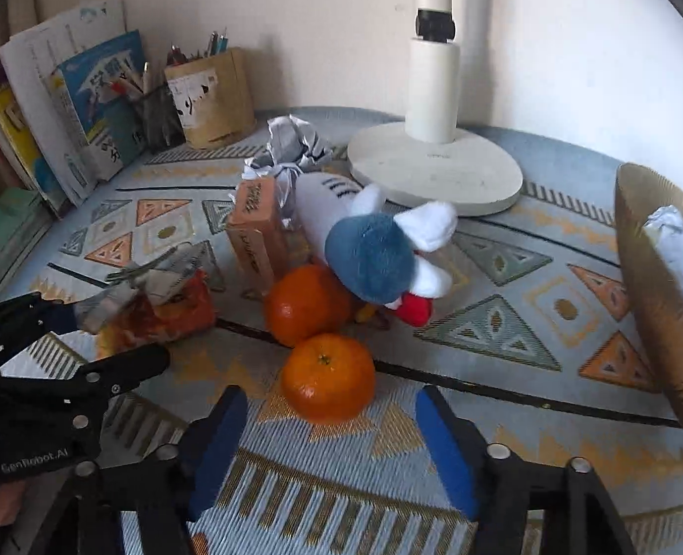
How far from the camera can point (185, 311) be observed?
14.8cm

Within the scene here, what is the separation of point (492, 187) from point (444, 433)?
0.649 feet

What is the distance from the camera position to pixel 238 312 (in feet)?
0.550

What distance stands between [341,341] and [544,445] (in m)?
0.112

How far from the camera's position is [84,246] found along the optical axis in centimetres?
23.7

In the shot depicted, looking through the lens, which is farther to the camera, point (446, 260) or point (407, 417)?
point (446, 260)

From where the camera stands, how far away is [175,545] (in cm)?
3.6

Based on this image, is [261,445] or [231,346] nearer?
[261,445]

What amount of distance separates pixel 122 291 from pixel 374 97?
0.335 meters

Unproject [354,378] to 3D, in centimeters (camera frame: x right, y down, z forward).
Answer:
(0.5, 3.8, 11.1)

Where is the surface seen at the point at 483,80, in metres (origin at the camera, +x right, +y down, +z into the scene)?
(0.156, -0.219, 0.257)

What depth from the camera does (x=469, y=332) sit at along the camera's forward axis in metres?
0.150

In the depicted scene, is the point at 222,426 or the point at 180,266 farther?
the point at 180,266

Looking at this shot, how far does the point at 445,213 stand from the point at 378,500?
0.379ft

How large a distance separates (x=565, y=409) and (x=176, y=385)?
0.678ft

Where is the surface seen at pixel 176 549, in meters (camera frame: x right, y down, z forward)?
(-0.032, 0.053, 0.035)

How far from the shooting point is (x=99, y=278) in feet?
0.658

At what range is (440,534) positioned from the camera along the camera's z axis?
0.286 ft

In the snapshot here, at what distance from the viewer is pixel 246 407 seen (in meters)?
0.102

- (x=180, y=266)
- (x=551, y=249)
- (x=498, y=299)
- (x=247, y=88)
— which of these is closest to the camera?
(x=180, y=266)

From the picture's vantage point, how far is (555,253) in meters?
0.186

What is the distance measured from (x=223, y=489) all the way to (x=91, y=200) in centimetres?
41.1

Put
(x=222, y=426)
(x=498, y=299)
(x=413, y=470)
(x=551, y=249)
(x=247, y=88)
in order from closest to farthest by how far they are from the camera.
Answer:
(x=222, y=426), (x=413, y=470), (x=498, y=299), (x=551, y=249), (x=247, y=88)
